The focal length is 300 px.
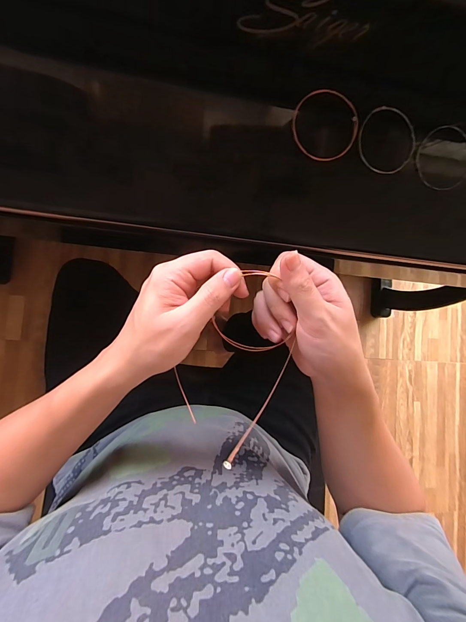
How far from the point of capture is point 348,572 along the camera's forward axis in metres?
0.210

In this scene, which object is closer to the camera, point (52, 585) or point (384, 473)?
point (52, 585)

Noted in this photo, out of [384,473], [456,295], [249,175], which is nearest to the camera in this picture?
[384,473]

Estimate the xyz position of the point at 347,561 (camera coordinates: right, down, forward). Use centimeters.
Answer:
(8.3, 18.1, 22.0)

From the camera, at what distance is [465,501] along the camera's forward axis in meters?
1.209

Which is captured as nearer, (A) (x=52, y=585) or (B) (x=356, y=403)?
(A) (x=52, y=585)

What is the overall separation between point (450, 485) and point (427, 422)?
0.877ft

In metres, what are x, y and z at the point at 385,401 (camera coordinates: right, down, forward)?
(0.598, 0.353, 1.190)

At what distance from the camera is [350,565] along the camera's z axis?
0.218 metres

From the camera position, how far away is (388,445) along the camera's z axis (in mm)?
298

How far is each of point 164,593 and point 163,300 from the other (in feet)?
0.589

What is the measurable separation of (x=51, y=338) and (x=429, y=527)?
585 mm

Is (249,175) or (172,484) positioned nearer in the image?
(172,484)

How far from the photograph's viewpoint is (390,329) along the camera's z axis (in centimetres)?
120.4

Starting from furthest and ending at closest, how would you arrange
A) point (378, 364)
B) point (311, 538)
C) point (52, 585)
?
point (378, 364) → point (311, 538) → point (52, 585)

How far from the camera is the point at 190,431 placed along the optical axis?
1.251ft

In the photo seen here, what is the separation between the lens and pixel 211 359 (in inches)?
42.88

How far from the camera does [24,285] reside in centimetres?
102.2

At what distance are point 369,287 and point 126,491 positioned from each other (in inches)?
45.19

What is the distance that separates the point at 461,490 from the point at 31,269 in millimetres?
1811

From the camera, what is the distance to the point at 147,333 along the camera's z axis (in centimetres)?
21.6

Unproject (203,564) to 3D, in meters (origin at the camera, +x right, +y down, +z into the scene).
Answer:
(-0.020, 0.172, 0.207)
